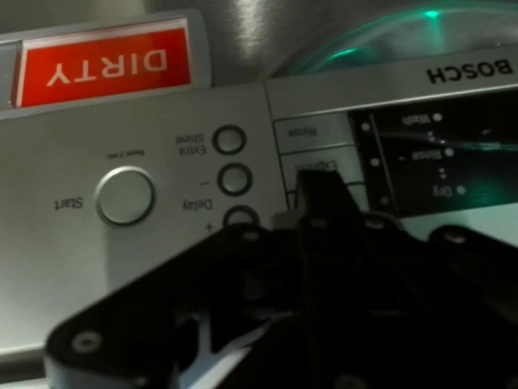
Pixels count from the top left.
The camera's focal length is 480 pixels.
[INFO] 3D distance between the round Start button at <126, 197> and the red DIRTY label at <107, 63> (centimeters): 7.2
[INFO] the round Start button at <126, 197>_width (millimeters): 23
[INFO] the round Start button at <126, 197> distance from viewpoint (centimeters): 18.1
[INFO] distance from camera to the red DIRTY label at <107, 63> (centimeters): 22.1
